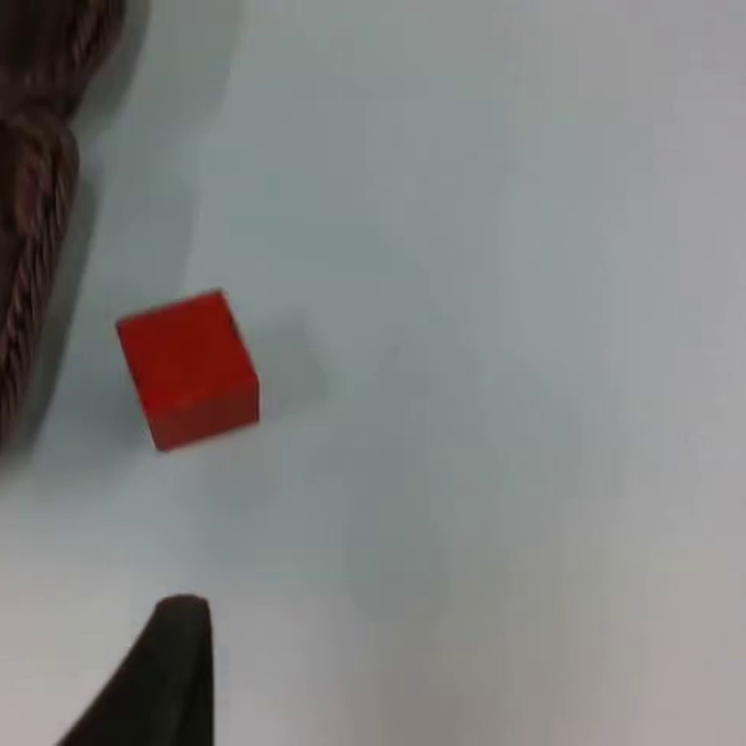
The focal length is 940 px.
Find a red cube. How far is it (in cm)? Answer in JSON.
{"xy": [190, 366], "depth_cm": 39.5}
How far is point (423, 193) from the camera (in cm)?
49.0
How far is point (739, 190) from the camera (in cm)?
48.5
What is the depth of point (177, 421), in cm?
40.2
